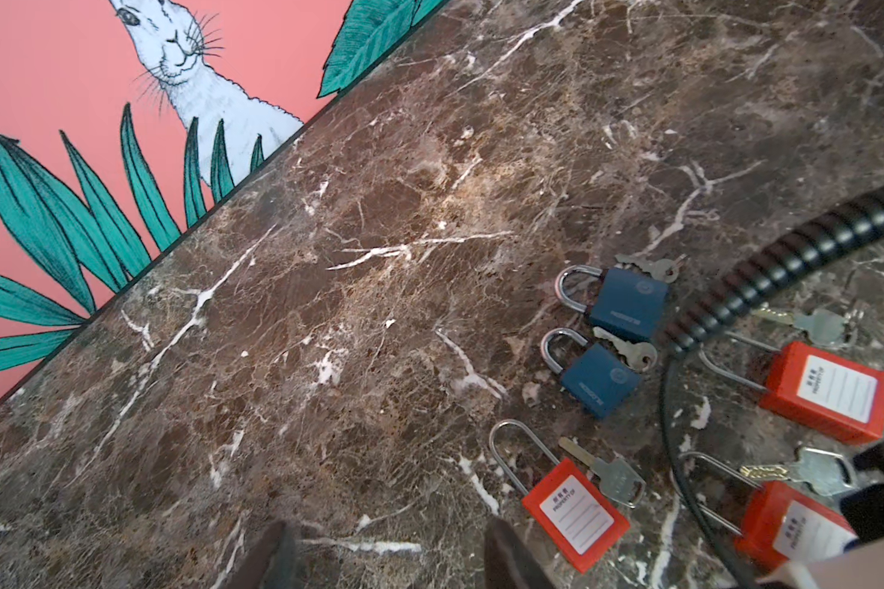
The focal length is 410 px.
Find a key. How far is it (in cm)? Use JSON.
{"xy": [639, 354], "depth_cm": 27.7}
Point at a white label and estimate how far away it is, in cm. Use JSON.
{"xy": [831, 386], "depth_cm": 22.9}
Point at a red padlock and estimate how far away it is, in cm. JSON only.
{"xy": [567, 504], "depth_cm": 23.8}
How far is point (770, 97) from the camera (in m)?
0.34
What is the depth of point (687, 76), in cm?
37.4
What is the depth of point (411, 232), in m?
0.38
